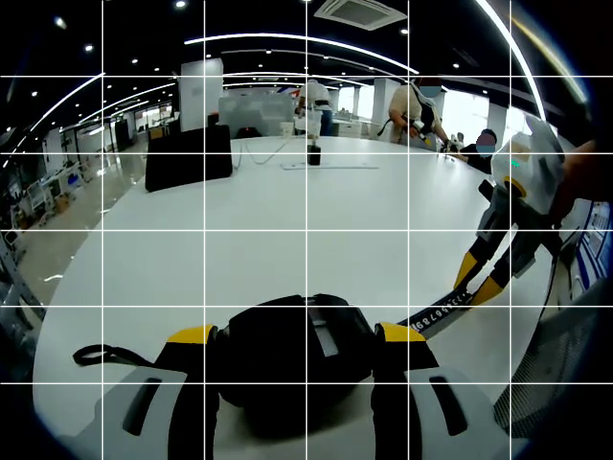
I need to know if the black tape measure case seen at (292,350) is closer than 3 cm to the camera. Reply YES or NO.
NO
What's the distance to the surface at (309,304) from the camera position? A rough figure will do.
8 cm.
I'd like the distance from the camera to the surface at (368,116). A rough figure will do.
It's about 500 cm away.
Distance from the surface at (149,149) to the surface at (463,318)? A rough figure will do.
Looks like 69 cm.
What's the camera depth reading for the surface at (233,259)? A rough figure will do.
The camera is 24 cm from the surface at (233,259).
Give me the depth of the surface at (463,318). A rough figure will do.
The camera is 16 cm from the surface at (463,318).
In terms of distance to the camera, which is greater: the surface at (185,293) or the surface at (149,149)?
The more distant is the surface at (149,149).
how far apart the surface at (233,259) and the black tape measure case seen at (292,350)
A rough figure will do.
Close to 19 cm.
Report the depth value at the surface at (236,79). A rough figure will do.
I'd estimate 448 cm.
